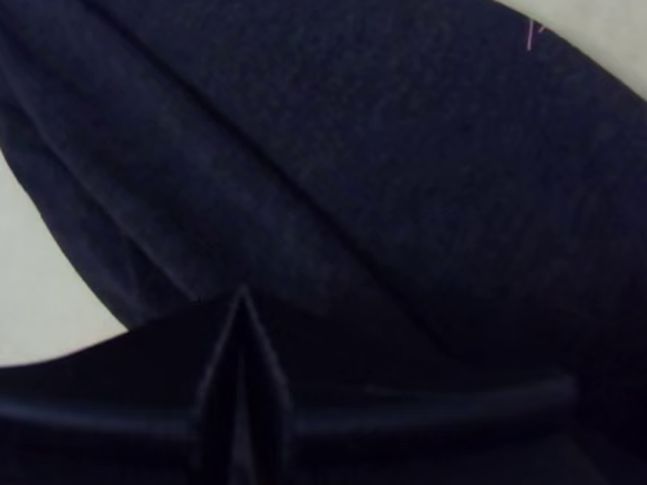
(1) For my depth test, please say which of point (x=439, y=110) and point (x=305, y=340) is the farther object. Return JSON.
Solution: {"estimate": "point (x=439, y=110)"}
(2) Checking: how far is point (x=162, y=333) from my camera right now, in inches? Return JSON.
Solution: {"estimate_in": 2.8}
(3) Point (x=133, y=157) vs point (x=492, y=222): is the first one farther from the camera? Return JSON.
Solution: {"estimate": true}
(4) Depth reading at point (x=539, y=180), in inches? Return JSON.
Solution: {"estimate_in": 4.6}
